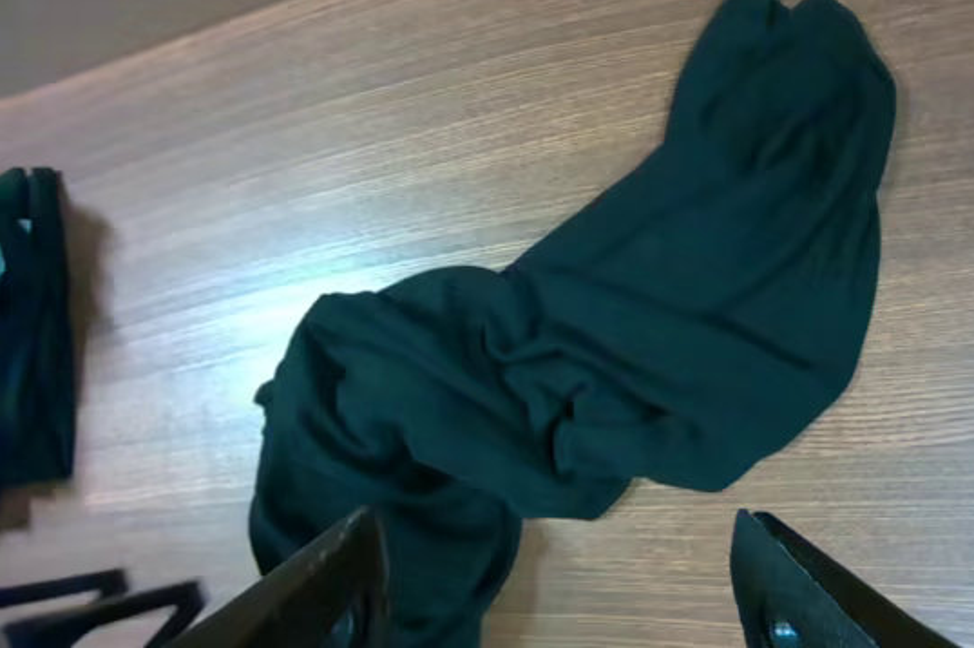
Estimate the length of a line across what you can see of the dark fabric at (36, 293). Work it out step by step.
Real size ~ 26.3 cm
Edges: (36, 169), (36, 482)
Size in pixels = 482 - 169 = 313 px
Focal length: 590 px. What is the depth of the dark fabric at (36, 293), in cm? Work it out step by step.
Depth = focal length * real size / size in pixels = 590 * 26.3 / 313 = 49.6 cm
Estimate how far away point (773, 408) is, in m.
0.329
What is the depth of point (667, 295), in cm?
34.8
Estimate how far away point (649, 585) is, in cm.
34.3
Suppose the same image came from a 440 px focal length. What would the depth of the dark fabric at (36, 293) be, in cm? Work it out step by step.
Depth = focal length * real size / size in pixels = 440 * 26.3 / 313 = 37.0 cm
